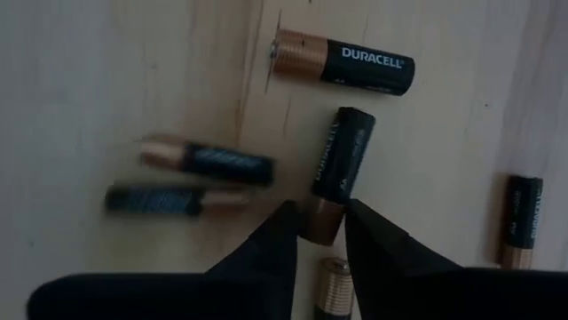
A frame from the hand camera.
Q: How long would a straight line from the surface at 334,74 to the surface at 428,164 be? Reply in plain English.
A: Around 2.2 inches.
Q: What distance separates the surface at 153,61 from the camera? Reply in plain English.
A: Looks like 3.6 inches.
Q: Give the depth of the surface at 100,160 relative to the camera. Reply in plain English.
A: Approximately 3.6 inches.
